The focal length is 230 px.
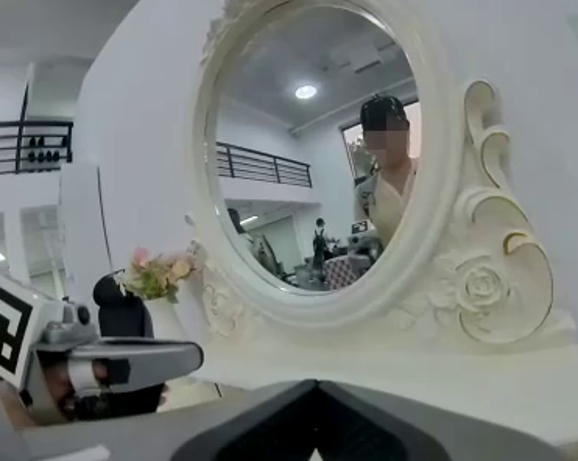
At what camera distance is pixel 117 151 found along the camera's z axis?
1050 millimetres

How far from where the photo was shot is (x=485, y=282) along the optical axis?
197 mm

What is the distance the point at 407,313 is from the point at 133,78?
1363mm

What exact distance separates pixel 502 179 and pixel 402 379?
0.261 m

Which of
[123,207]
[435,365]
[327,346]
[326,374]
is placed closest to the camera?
[435,365]

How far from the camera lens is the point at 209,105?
20.58 inches

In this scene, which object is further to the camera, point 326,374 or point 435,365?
point 326,374

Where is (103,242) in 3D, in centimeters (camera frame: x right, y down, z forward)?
(-118.8, 3.8, 133.6)

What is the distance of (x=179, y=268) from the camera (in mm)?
533

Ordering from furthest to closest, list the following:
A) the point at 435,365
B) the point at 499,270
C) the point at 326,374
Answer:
the point at 326,374, the point at 435,365, the point at 499,270

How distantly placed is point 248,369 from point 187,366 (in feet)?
0.756

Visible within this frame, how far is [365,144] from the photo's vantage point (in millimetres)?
325

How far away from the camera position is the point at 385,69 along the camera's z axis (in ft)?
0.940

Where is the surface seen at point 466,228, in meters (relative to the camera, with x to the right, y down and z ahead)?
(0.197, -0.008, 0.221)

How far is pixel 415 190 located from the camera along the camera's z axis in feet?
0.834

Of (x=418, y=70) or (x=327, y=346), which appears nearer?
(x=418, y=70)

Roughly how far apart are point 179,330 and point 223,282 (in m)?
0.203

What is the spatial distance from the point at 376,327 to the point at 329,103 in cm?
35.4

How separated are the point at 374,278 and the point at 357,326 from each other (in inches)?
3.29

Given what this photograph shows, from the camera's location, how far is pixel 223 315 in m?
0.510

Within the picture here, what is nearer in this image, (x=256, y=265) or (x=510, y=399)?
(x=510, y=399)

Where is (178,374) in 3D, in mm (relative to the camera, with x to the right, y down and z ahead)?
(-95, 115, 165)

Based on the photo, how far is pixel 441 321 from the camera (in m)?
0.240
